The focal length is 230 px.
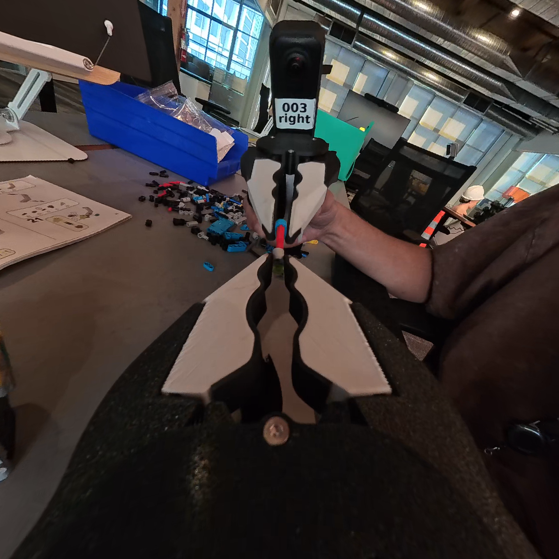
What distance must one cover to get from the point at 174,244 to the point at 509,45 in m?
5.894

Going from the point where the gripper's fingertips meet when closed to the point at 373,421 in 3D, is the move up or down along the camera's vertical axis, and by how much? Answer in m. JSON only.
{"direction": "down", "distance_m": 0.049}

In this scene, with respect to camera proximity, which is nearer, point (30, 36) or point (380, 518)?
point (380, 518)

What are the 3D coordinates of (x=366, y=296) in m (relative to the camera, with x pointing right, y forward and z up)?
(0.131, 0.350, -0.025)

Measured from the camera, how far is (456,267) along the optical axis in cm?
36.5

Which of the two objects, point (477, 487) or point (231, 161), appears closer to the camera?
point (477, 487)

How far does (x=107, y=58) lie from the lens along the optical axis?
354 millimetres

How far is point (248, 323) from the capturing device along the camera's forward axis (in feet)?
0.279

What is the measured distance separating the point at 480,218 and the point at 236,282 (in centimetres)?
423.9

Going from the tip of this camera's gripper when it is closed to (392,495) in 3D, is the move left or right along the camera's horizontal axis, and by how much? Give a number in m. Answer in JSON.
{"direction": "right", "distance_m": 0.020}

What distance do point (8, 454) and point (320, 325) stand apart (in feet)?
0.535

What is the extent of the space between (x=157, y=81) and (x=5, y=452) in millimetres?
1854

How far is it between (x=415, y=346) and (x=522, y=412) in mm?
153

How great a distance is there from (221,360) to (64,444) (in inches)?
5.41

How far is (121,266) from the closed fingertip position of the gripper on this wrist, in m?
0.192

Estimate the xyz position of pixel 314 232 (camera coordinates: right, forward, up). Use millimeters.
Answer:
(48, 321, 64)

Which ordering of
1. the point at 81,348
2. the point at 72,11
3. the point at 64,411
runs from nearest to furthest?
the point at 64,411 < the point at 81,348 < the point at 72,11

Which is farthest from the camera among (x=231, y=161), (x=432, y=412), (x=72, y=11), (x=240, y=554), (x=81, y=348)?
(x=231, y=161)

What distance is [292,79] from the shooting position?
8.07 inches

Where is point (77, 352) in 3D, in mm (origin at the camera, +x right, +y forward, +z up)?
(-146, 170, -53)

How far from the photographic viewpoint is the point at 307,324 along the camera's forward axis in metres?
0.084

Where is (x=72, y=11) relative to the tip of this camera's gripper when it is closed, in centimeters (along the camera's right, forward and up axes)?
(-26.9, 15.2, 33.4)

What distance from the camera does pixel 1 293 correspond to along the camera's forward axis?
0.181m

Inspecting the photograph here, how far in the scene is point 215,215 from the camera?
41.3 centimetres

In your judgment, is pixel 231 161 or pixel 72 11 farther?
pixel 231 161

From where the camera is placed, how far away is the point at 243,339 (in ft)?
0.258

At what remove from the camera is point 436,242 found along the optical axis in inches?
146.41
